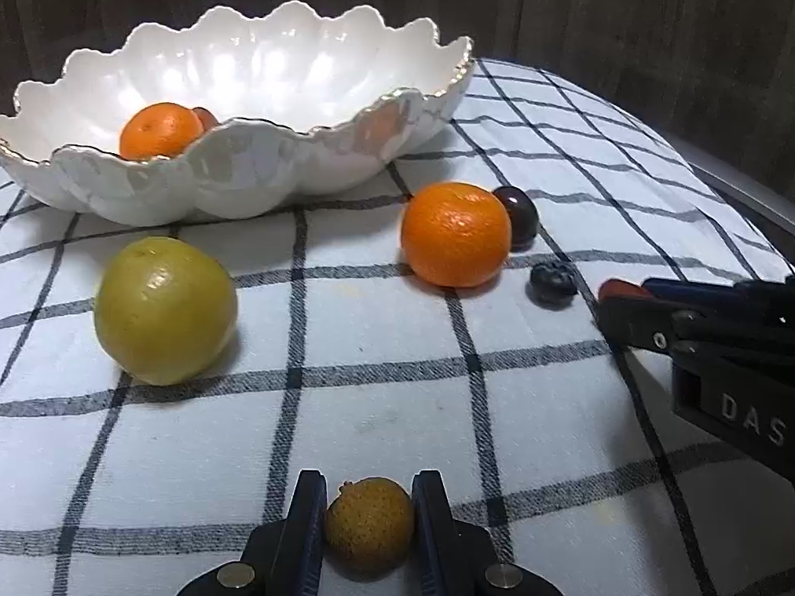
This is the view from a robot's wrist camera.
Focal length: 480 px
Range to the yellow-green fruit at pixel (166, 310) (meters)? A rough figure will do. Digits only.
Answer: 0.13
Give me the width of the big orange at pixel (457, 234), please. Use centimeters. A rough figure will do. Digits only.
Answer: 4
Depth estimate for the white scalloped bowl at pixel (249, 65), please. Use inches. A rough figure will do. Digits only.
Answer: 12
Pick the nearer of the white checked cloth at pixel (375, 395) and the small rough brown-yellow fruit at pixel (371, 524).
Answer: small rough brown-yellow fruit
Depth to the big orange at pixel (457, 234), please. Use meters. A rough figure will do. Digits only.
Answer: 0.17
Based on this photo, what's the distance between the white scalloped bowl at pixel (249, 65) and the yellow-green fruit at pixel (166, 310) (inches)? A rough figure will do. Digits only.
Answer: 11
